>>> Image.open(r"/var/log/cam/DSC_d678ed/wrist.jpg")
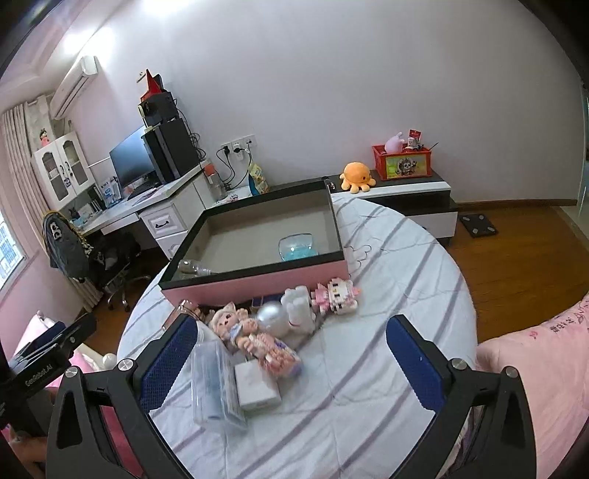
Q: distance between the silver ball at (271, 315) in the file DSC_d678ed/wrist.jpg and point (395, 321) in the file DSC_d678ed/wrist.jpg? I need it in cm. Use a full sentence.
The straight-line distance between the silver ball at (271, 315) in the file DSC_d678ed/wrist.jpg and point (395, 321) in the file DSC_d678ed/wrist.jpg is 16.5 centimetres.
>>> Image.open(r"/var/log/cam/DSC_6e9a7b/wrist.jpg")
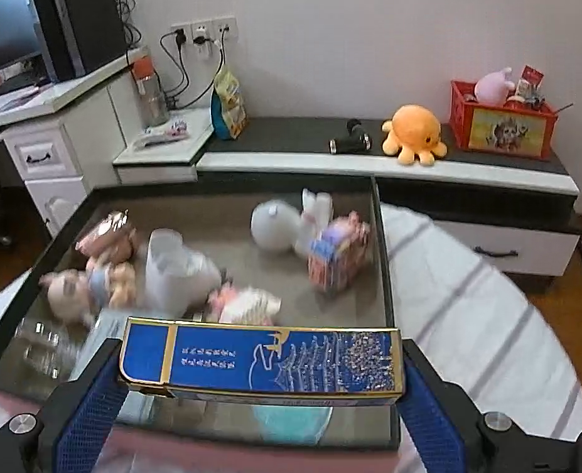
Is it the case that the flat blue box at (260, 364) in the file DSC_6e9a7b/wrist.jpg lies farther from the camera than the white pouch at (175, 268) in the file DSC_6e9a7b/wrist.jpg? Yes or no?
no
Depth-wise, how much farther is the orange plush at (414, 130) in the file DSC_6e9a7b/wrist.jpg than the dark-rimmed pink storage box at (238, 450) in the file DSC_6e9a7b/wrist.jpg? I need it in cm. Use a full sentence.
The difference in camera distance, the orange plush at (414, 130) in the file DSC_6e9a7b/wrist.jpg minus the dark-rimmed pink storage box at (238, 450) in the file DSC_6e9a7b/wrist.jpg, is 84.2 centimetres.
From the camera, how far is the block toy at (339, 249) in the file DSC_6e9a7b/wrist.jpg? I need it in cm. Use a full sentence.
From where the picture was taken, the block toy at (339, 249) in the file DSC_6e9a7b/wrist.jpg is about 27.2 centimetres away.
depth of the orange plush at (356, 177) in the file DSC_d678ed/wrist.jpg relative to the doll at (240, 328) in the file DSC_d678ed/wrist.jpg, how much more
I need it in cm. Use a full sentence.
Relative to the camera, the orange plush at (356, 177) in the file DSC_d678ed/wrist.jpg is deeper than the doll at (240, 328) in the file DSC_d678ed/wrist.jpg by 87.5 centimetres.
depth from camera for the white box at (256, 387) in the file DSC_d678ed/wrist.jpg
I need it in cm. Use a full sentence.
The range from the camera to the white box at (256, 387) in the file DSC_d678ed/wrist.jpg is 19.1 centimetres.
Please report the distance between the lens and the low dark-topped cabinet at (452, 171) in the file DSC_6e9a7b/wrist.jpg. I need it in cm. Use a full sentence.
The distance between the lens and the low dark-topped cabinet at (452, 171) in the file DSC_6e9a7b/wrist.jpg is 99.9 centimetres.
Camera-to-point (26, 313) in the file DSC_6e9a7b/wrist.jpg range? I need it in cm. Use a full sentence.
From the lens, point (26, 313) in the file DSC_6e9a7b/wrist.jpg is about 25.4 centimetres away.
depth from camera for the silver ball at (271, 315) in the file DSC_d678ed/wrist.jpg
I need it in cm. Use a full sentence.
The distance between the lens and the silver ball at (271, 315) in the file DSC_d678ed/wrist.jpg is 24.2 centimetres.
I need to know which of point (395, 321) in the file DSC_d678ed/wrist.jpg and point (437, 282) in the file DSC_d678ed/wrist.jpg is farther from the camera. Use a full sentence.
Depth comparison of point (395, 321) in the file DSC_d678ed/wrist.jpg and point (437, 282) in the file DSC_d678ed/wrist.jpg: the farther is point (437, 282) in the file DSC_d678ed/wrist.jpg.
